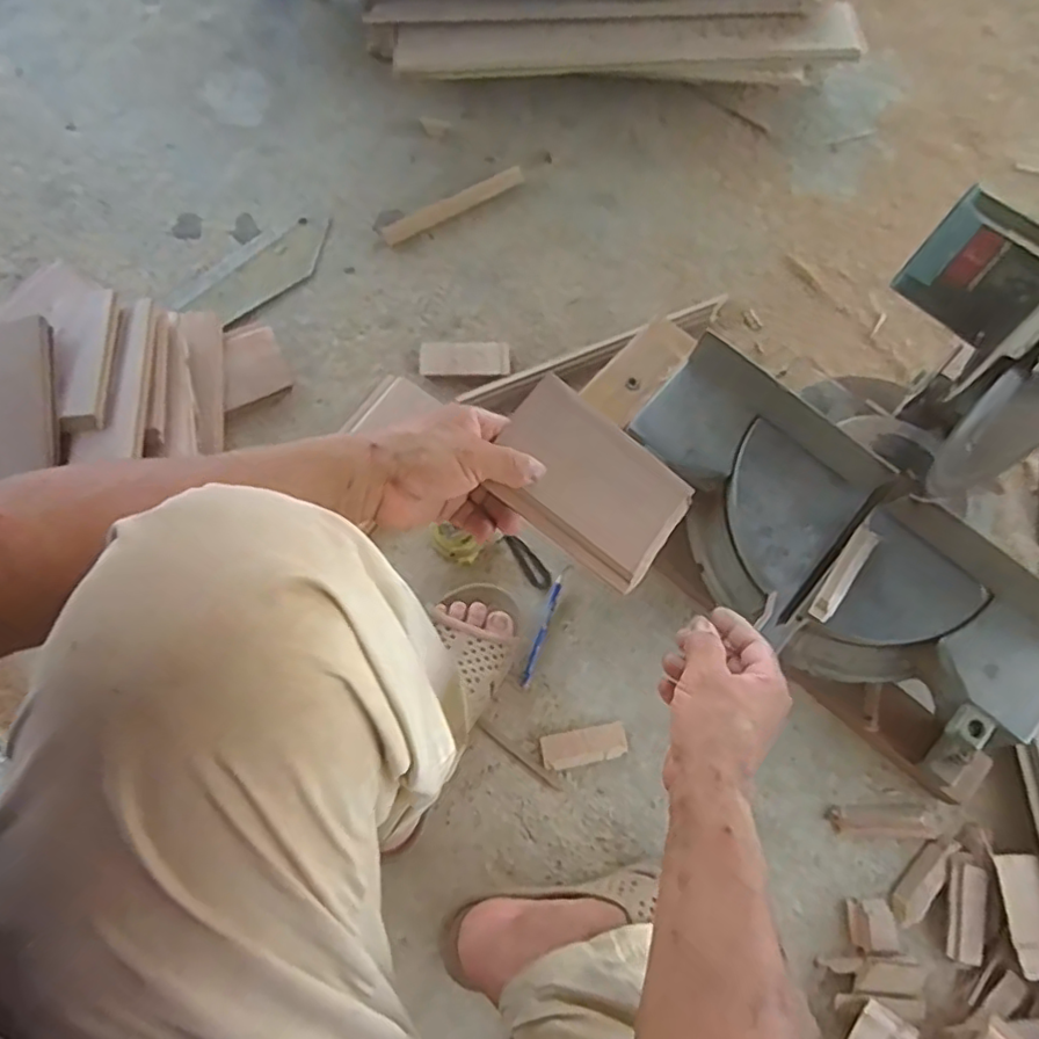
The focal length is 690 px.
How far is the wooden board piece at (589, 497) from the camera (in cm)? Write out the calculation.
Edge pixels: (510, 416), (665, 543)
Real size parallel to the image plane ≈ 14.9 cm
Apparent size = √((665 - 510)² + (543 - 416)²) = 200 px
Distance from the camera = focal length · real size / apparent size = 690 · 14.9 / 200 = 51.4 cm
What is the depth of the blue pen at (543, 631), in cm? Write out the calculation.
Edge pixels: (561, 575), (523, 687)
Real size parallel to the image plane ≈ 12.3 cm
Apparent size = √((561 - 523)² + (687 - 575)²) = 118 px
Distance from the camera = focal length · real size / apparent size = 690 · 12.3 / 118 = 71.9 cm
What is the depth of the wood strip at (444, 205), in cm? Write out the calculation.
Edge pixels: (382, 239), (522, 173)
Real size parallel to the image plane ≈ 19.2 cm
Apparent size = √((522 - 382)² + (239 - 173)²) = 155 px
Distance from the camera = focal length · real size / apparent size = 690 · 19.2 / 155 = 85.5 cm
